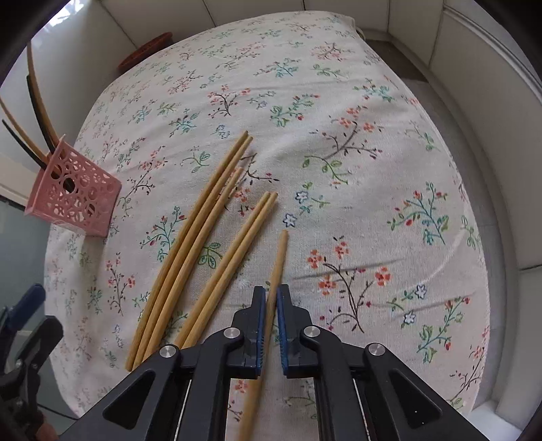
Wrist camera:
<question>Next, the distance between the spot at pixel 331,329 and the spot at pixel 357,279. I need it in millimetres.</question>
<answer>34</answer>
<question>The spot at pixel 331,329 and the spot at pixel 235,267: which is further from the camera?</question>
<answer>spot at pixel 235,267</answer>
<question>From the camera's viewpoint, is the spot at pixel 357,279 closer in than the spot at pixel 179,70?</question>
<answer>yes</answer>
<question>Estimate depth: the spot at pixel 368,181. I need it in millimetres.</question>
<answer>129</answer>
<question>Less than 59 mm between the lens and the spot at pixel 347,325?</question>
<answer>no</answer>
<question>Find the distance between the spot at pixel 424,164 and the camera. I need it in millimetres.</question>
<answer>122</answer>
